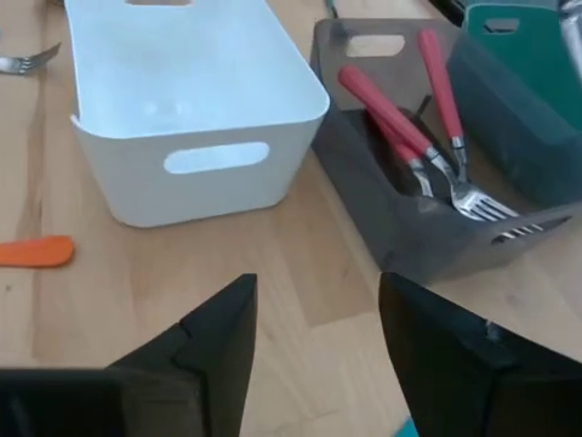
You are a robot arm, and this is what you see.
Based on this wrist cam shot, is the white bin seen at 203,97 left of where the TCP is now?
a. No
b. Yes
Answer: b
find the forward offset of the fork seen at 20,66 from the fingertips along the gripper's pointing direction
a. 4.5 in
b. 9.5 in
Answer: b
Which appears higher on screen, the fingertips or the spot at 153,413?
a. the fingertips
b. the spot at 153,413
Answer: a
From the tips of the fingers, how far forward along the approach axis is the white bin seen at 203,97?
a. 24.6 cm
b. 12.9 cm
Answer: a
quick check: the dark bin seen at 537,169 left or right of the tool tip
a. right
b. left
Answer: a
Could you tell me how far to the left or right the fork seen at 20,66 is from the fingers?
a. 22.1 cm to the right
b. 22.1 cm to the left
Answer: b
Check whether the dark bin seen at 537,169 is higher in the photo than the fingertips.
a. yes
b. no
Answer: a
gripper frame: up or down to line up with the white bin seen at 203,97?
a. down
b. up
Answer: b
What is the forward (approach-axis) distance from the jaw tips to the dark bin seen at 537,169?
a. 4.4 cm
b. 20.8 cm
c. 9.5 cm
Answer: b
